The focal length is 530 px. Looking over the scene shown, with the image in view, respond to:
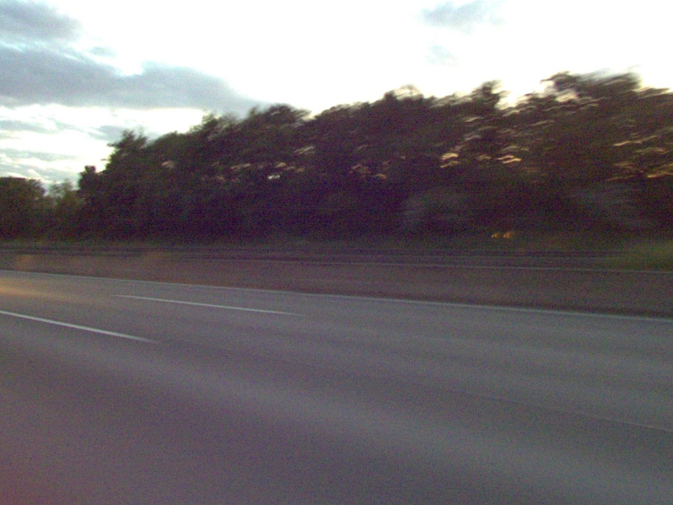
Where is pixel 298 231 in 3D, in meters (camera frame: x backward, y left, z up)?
(-48.58, 3.57, 1.87)

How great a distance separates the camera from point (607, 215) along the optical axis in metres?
34.3

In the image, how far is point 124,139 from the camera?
246ft

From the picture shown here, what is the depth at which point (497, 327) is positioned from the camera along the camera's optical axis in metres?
9.21

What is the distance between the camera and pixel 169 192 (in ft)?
212

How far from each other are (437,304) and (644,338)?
4.77 m

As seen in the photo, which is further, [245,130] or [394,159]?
[245,130]

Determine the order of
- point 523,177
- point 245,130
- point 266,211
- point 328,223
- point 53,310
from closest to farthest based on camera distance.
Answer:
point 53,310, point 523,177, point 328,223, point 266,211, point 245,130

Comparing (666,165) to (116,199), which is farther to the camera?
(116,199)

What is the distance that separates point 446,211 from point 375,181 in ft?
24.2

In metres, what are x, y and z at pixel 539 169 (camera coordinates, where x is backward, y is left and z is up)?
(-39.03, -14.15, 5.71)

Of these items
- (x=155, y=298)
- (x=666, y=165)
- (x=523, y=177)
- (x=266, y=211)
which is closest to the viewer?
(x=155, y=298)

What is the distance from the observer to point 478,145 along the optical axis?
4479 cm

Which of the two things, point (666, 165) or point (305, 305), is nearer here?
point (305, 305)

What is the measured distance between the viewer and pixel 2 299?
44.4 ft

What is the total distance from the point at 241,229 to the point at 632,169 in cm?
3306

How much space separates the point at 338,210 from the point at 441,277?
105 ft

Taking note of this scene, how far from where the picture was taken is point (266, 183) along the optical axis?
174 ft

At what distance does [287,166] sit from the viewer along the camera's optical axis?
57.6 metres

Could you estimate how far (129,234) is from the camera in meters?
65.0

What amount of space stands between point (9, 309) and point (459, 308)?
995cm

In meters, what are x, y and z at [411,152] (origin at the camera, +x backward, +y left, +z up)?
(-42.94, -5.88, 7.76)

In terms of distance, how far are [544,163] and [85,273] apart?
97.7ft
